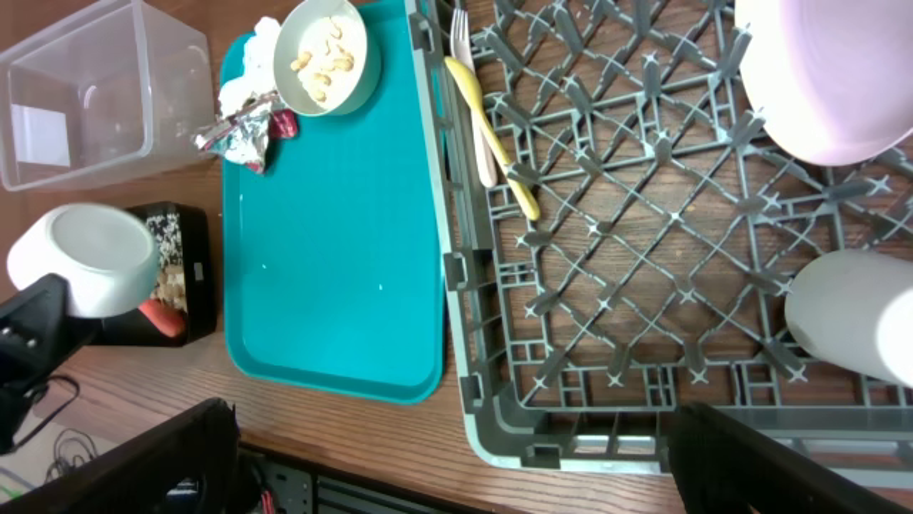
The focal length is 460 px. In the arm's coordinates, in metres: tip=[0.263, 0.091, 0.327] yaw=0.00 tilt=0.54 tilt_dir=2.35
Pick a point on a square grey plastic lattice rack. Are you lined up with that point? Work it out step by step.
Square grey plastic lattice rack: pixel (616, 297)
Where the gripper would land: (603, 277)
Offset right in the picture: about 0.011 m
Offset up in the picture: about -0.016 m
Picture right, in the arm's axes = (cos(yaw), sin(yaw)) = (cos(0.00), sin(0.00)) = (1.000, 0.000)
Picture up, in the arm's axes = (-sin(yaw), cos(yaw)) = (0.000, 1.000)
Move = offset right * picture right + offset up * picture up = 0.011 * (1.000, 0.000) + (-0.016) * (0.000, 1.000) = (0.011, -0.016) m
New position = tip + move = (0.263, 0.091) + (0.011, -0.016) = (0.274, 0.075) m
Distance to move = sqrt(0.011^2 + (-0.016)^2) = 0.019 m
Lined up (within 0.02 m)? 0.019 < 0.02, so yes
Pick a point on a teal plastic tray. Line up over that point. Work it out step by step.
Teal plastic tray: pixel (334, 280)
Where the gripper would land: (603, 277)
Offset right in the picture: about -0.291 m
Offset up in the picture: about -0.017 m
Picture right, in the arm's axes = (cos(yaw), sin(yaw)) = (cos(0.00), sin(0.00)) = (1.000, 0.000)
Picture up, in the arm's axes = (-sin(yaw), cos(yaw)) = (0.000, 1.000)
Move = offset right * picture right + offset up * picture up = -0.291 * (1.000, 0.000) + (-0.017) * (0.000, 1.000) = (-0.291, -0.017) m
New position = tip + move = (0.263, 0.091) + (-0.291, -0.017) = (-0.028, 0.074) m
Distance to move = sqrt((-0.291)^2 + (-0.017)^2) = 0.291 m
Lined up already (within 0.02 m)? 0.291 >= 0.02, so no
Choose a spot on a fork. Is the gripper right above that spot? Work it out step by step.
Fork: pixel (461, 50)
Where the gripper would land: (603, 277)
Offset right in the picture: about -0.123 m
Offset up in the picture: about 0.200 m
Picture right, in the arm's axes = (cos(yaw), sin(yaw)) = (cos(0.00), sin(0.00)) = (1.000, 0.000)
Picture up, in the arm's axes = (-sin(yaw), cos(yaw)) = (0.000, 1.000)
Move = offset right * picture right + offset up * picture up = -0.123 * (1.000, 0.000) + 0.200 * (0.000, 1.000) = (-0.123, 0.200) m
New position = tip + move = (0.263, 0.091) + (-0.123, 0.200) = (0.140, 0.291) m
Distance to move = sqrt((-0.123)^2 + 0.200^2) = 0.235 m
Lined up (within 0.02 m)? 0.235 >= 0.02, so no
